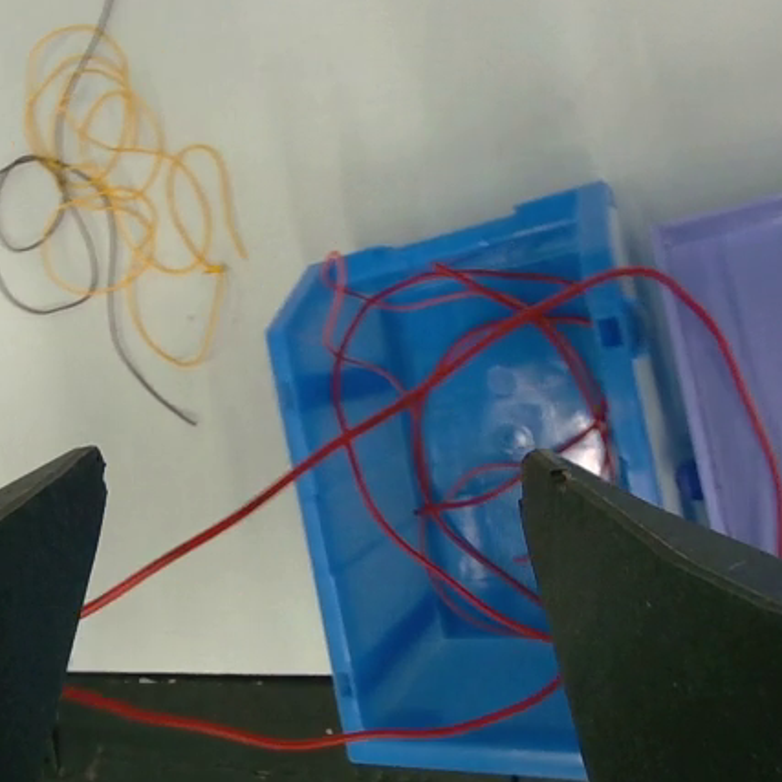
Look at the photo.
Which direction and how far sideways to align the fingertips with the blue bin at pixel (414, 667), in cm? 5.3 cm to the right
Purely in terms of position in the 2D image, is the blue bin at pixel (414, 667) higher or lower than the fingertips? lower
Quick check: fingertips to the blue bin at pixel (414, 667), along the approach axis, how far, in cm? 3.7 cm
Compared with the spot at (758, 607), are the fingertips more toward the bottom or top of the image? top
